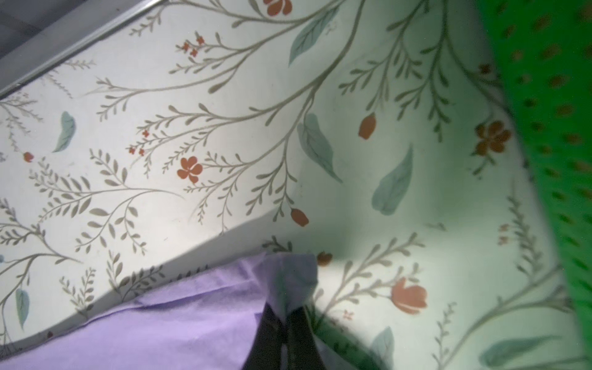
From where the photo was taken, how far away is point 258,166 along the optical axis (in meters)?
0.108

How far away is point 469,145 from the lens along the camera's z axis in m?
0.088

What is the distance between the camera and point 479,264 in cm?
9.1

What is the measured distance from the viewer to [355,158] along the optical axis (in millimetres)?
98

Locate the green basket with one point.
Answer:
(551, 96)

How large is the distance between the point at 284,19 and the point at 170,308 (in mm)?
161

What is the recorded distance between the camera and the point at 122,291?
136 millimetres

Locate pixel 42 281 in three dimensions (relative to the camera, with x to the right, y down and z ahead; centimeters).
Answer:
(-17.7, 6.9, 15.1)

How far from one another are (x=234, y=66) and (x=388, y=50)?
72mm

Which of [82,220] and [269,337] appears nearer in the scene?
[269,337]

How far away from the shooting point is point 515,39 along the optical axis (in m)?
0.067

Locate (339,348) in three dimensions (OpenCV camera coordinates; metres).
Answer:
(0.029, 0.082, 0.109)

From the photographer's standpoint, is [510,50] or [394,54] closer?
[510,50]

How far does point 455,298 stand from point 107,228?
197 mm

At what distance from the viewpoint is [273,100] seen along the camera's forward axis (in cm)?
10.3

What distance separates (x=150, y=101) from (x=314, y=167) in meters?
0.098

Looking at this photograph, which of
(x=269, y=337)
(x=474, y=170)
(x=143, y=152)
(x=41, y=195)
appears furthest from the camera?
(x=41, y=195)

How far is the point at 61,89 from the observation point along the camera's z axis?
0.426 ft
